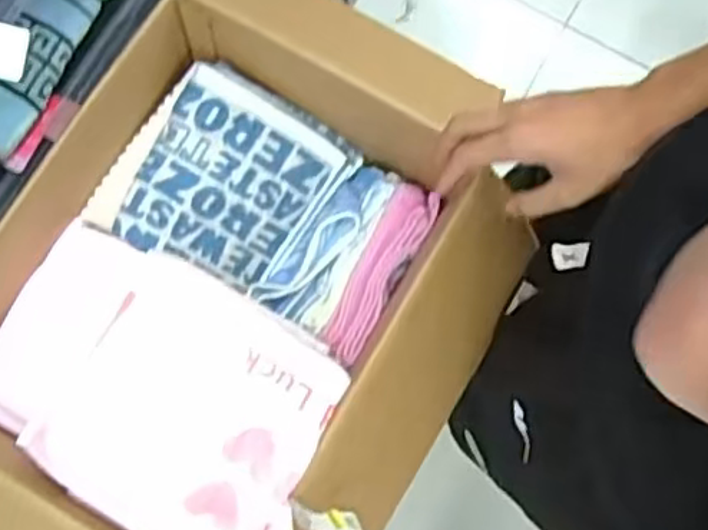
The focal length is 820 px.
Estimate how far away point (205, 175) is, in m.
0.761
